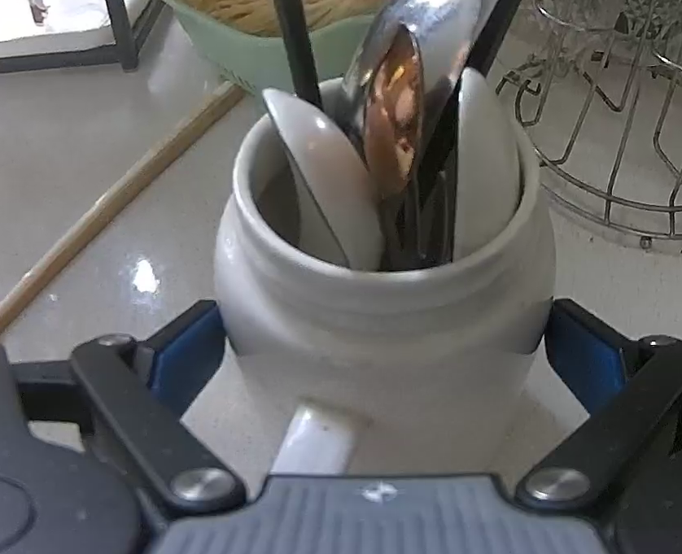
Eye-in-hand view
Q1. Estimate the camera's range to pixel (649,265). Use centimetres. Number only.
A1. 25.9

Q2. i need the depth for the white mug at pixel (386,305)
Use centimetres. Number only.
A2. 10.0

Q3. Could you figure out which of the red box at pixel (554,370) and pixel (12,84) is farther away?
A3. can't see any red box

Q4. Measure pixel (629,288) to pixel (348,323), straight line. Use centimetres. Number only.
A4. 19.6

